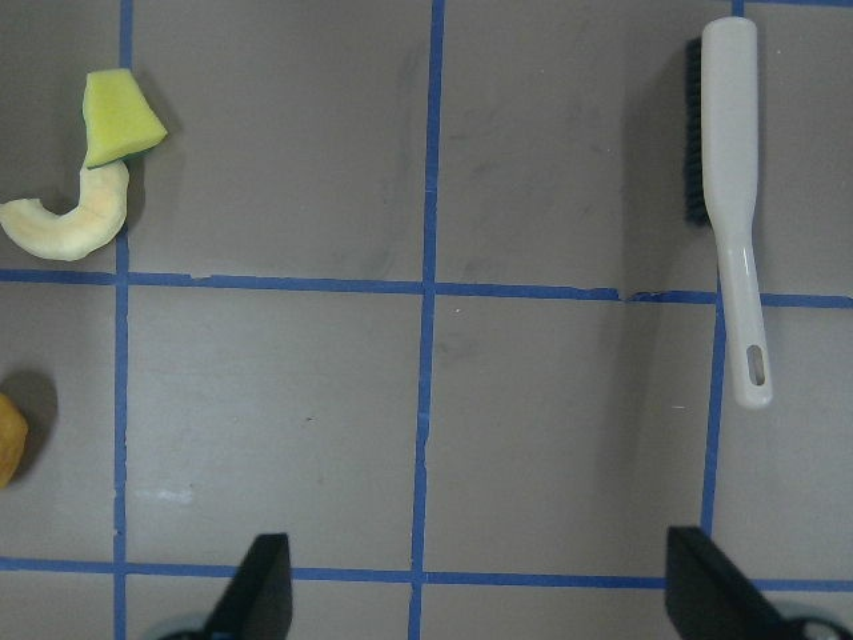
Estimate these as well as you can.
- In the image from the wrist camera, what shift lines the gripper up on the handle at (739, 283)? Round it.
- Right by 0.21 m and up by 0.06 m.
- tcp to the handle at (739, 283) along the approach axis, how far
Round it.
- ~0.29 m.
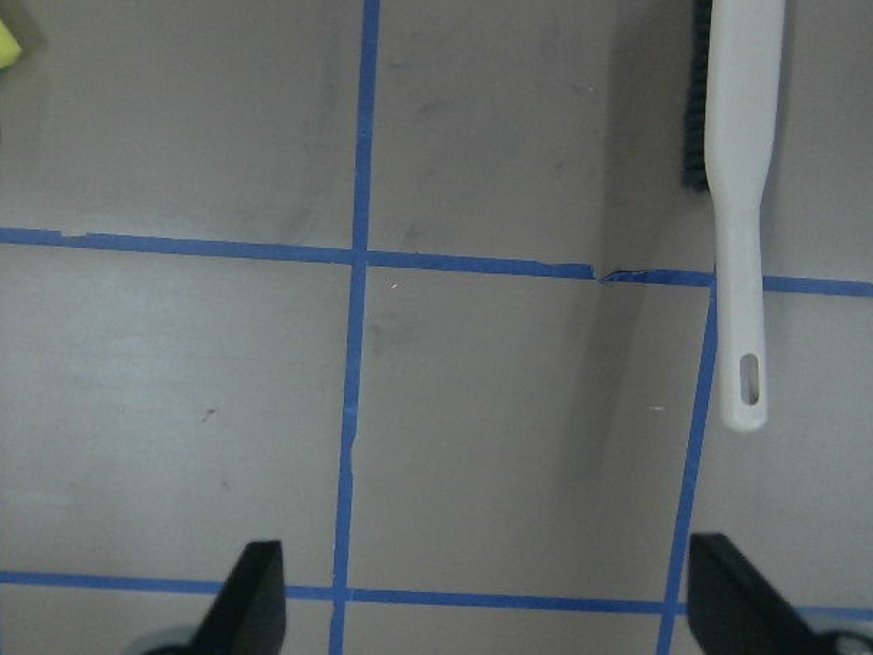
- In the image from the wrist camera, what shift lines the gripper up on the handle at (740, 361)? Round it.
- Right by 0.16 m and up by 0.01 m.
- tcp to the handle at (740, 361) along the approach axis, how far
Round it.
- ~0.21 m.
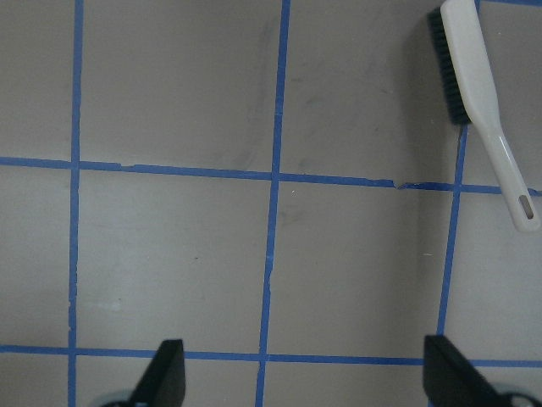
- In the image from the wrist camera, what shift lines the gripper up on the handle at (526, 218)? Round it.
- Right by 0.26 m and up by 0.02 m.
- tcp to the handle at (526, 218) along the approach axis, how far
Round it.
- ~0.27 m.
